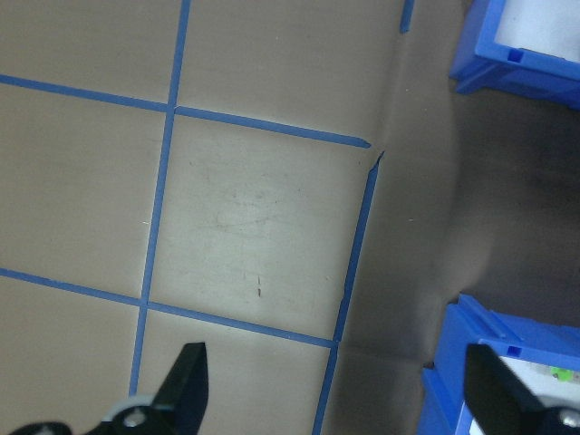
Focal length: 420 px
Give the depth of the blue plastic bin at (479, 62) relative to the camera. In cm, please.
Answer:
34.3 centimeters
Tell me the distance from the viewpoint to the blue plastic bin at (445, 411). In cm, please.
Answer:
40.9 centimeters
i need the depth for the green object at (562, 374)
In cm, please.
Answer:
41.7 centimeters
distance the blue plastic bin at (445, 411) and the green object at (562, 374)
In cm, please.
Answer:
12.5 centimeters
